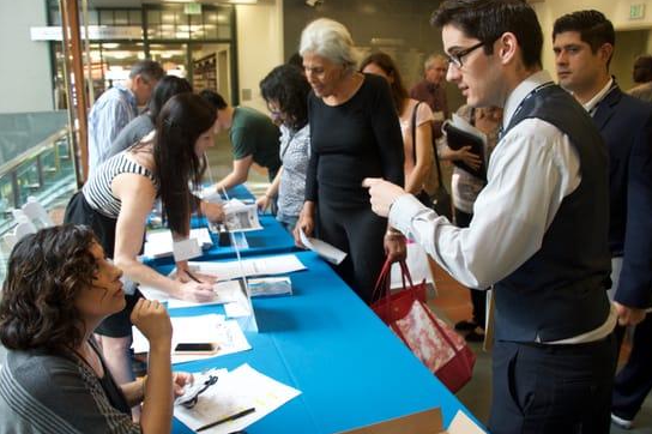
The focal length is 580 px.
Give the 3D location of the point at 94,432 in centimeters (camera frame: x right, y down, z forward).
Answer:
(-39, 36, 98)

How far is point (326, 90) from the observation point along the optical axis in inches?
85.7

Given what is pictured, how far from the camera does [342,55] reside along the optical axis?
2.13 meters

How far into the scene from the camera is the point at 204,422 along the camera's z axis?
1202 millimetres

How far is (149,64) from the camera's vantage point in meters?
4.09

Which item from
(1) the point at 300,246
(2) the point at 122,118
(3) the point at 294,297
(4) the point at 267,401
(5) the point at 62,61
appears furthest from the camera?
(5) the point at 62,61

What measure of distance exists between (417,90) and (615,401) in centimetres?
310

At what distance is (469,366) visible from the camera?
1.77m

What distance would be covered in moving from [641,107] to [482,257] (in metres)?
0.94

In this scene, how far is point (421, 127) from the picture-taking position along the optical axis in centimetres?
294

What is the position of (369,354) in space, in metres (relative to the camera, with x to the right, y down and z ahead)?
(0.11, 0.35, 1.49)

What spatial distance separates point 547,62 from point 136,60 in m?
5.02

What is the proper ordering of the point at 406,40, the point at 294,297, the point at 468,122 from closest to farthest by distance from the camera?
the point at 294,297
the point at 468,122
the point at 406,40

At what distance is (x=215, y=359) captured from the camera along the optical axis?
1490 mm

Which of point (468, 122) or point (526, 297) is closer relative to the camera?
point (526, 297)

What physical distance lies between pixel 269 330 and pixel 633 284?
1.04 meters

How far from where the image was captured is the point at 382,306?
6.18ft

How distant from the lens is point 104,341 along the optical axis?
1.81 m

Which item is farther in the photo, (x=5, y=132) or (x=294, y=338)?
(x=5, y=132)

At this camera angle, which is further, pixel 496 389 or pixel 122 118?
pixel 122 118

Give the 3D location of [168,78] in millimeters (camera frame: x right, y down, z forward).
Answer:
(-796, -700, 2948)

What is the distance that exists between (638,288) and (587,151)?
2.65 feet

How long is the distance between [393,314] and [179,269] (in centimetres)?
77
